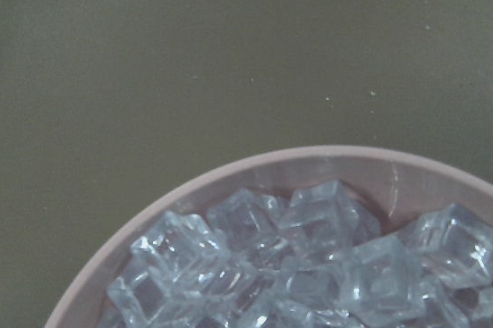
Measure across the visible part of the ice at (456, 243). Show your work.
Real size ≈ 2.4 cm
Endpoints: (432, 271), (479, 219)
Size in the image = √((479 − 432)² + (271 − 219)²) = 70 px
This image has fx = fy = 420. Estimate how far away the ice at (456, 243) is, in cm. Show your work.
Depth = focal length × real size ÷ size in the image = 420 × 2.4 ÷ 70 = 14.4 cm
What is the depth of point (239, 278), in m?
0.157
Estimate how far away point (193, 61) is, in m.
0.237
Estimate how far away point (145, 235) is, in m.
0.137
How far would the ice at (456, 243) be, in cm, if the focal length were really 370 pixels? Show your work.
Depth = focal length × real size ÷ size in the image = 370 × 2.4 ÷ 70 = 12.7 cm
